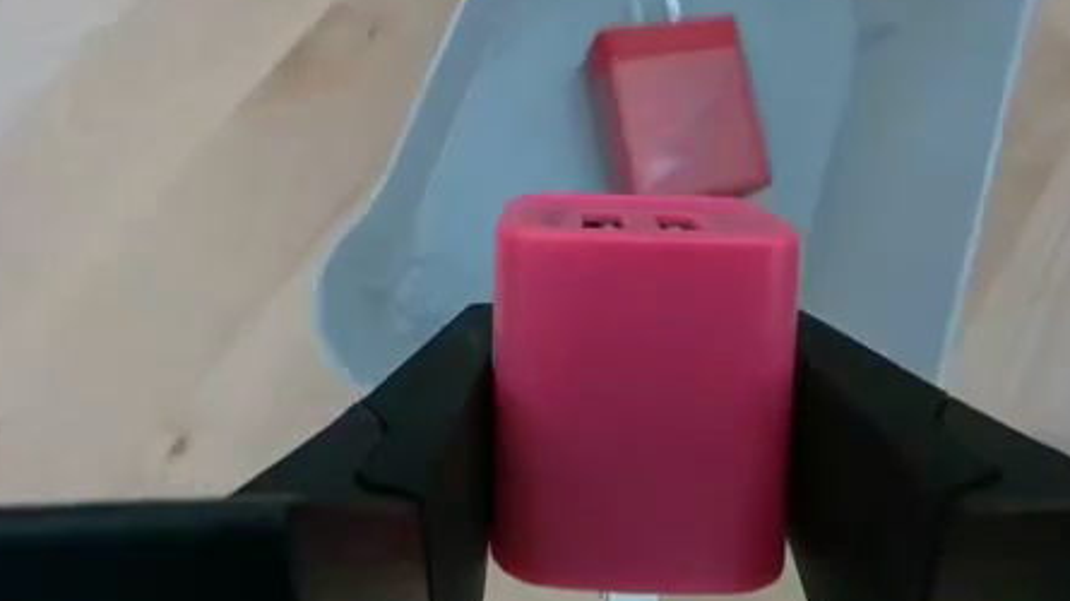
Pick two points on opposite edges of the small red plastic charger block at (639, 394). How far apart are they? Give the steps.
Actual size ≈ 3.1 cm
Endpoints: (497, 391), (793, 398)
Apparent size = √((793 − 497)² + (398 − 391)²) = 296 px
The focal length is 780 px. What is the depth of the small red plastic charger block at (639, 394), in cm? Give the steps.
Depth = focal length × actual size ÷ apparent size = 780 × 3.1 ÷ 296 = 8.2 cm
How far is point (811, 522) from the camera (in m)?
0.085
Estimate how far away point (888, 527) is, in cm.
7.0
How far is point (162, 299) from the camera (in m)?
0.231
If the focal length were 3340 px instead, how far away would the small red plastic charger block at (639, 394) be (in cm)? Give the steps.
Depth = focal length × actual size ÷ apparent size = 3340 × 3.1 ÷ 296 = 35.0 cm
